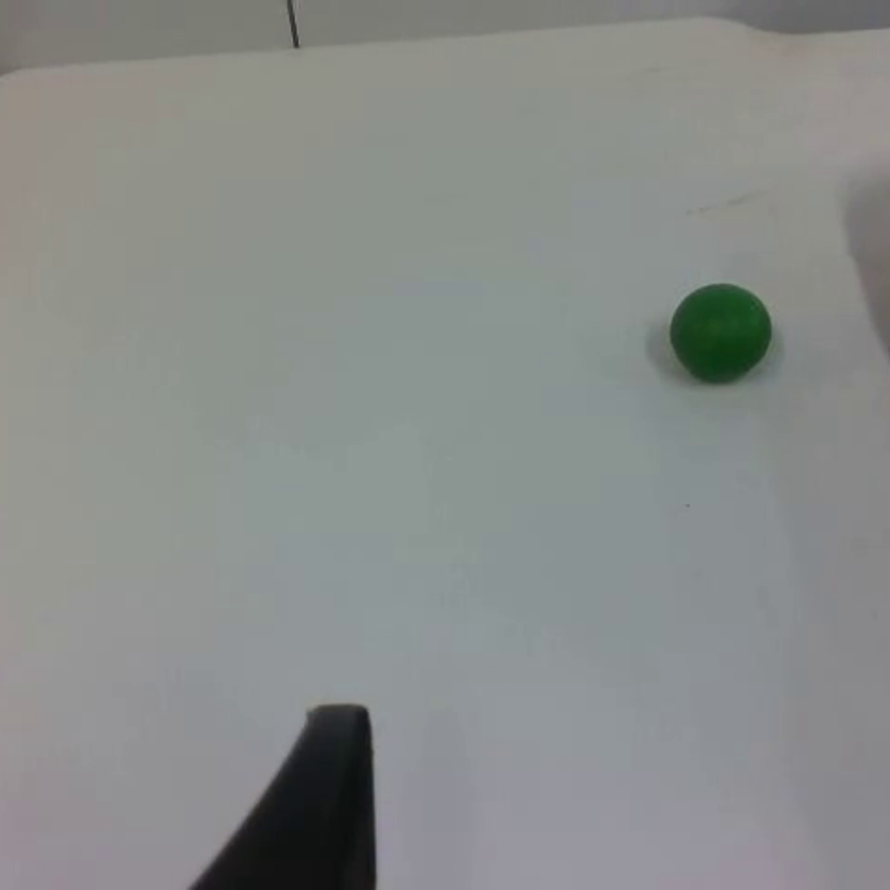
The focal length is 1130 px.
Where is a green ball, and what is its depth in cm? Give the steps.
Pixel: (720, 329)
Edge pixels: (685, 366), (755, 296)
Size in pixels = sqrt((755 - 685)^2 + (366 - 296)^2) = 99 px
Actual size: about 4.2 cm
Depth = focal length * actual size / size in pixels = 1130 * 4.2 / 99 = 47.9 cm
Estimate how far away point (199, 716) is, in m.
0.43
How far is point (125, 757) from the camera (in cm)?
42.4
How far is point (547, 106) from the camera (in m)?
0.68
